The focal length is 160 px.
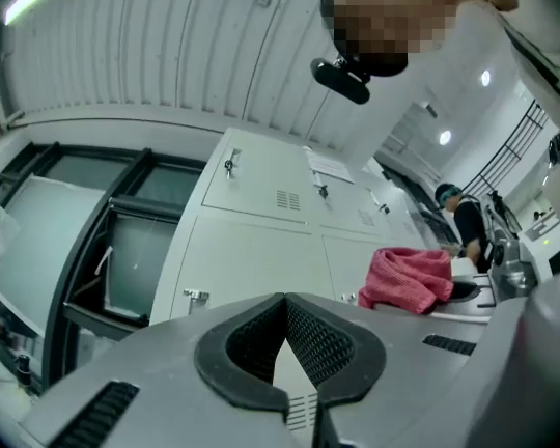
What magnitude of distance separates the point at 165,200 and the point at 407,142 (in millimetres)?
5631

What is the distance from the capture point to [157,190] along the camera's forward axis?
126.0 centimetres

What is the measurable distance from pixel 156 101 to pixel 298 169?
1.831 meters

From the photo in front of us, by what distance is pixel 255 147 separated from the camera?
0.541m

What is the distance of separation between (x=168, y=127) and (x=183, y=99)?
35.6cm

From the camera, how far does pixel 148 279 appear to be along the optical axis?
2.801ft

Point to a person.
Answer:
(458, 216)

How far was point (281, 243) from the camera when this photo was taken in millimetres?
337

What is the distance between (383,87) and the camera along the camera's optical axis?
1.070 m

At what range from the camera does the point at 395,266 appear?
0.105 meters

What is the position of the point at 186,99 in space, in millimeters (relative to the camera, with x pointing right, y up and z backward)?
(-952, 1254, -1177)

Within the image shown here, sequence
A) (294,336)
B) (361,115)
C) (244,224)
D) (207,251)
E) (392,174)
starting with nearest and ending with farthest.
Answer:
(294,336) < (207,251) < (244,224) < (361,115) < (392,174)

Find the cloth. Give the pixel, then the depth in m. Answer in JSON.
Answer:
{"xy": [407, 279], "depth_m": 0.094}

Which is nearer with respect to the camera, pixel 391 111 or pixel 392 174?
pixel 391 111

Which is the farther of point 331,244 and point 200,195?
point 331,244

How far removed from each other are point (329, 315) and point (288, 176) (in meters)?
0.466

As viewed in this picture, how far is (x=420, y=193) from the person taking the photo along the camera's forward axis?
397.5cm

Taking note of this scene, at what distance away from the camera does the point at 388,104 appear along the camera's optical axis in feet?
3.570

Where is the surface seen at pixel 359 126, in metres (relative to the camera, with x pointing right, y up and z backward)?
(0.881, 1.080, -1.450)
